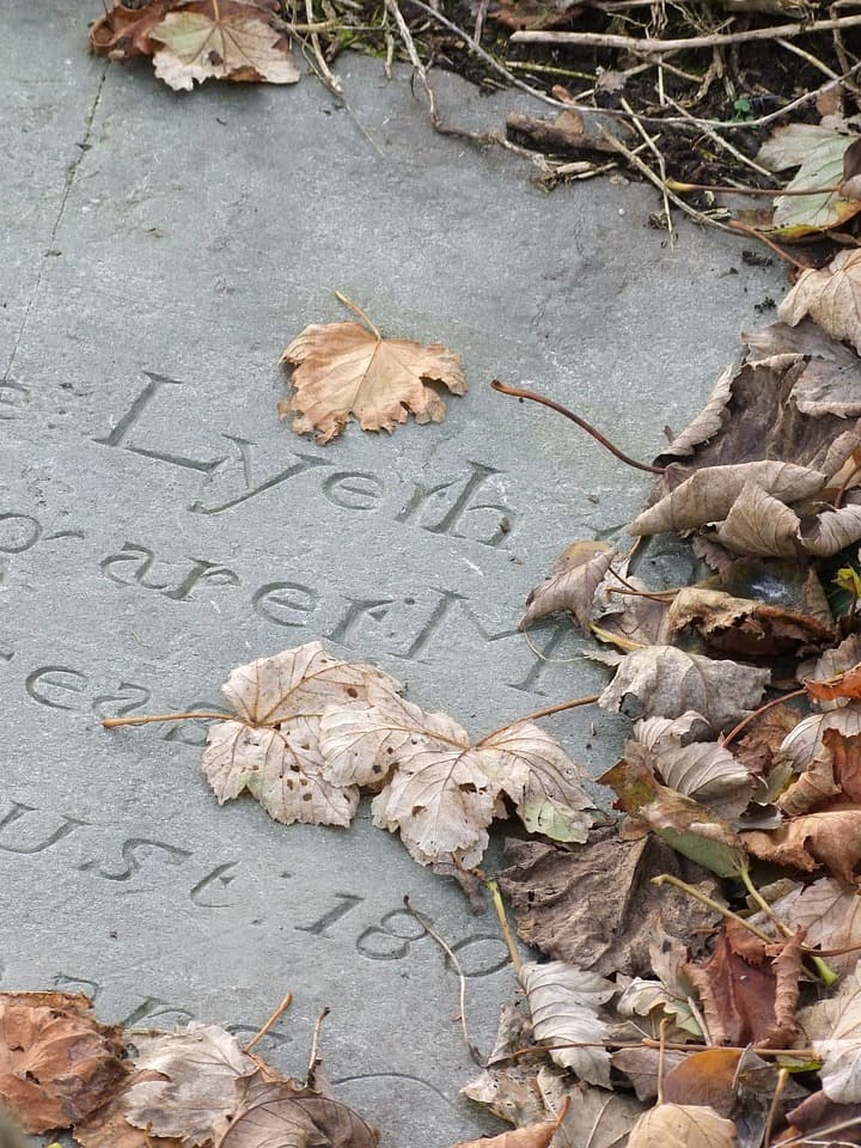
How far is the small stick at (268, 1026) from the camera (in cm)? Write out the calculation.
Endpoints: (292, 995), (246, 1052)
True size ≈ 8.8 cm
Size in the image = √((292 - 246)² + (1052 - 995)²) = 73 px
Focal length ≈ 1600 px
Depth = focal length × true size / size in the image = 1600 × 8.8 / 73 = 192.9 cm
